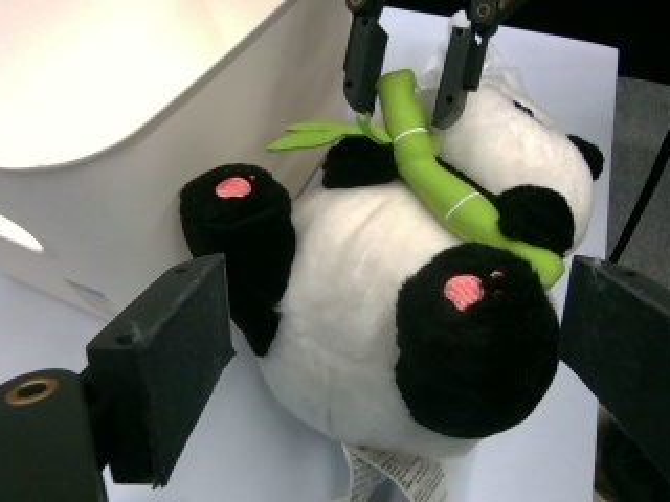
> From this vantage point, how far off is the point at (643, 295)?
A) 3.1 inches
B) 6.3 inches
A) 3.1 inches
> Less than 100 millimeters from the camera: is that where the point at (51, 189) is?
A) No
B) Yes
A) No
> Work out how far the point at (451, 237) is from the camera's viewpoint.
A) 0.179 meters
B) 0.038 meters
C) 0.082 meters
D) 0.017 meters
A) 0.179 meters
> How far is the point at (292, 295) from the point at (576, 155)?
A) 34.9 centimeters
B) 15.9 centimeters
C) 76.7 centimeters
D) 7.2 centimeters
B) 15.9 centimeters
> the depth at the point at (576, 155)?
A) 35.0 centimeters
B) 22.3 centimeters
B) 22.3 centimeters
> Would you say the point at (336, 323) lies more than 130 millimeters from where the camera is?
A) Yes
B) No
A) Yes
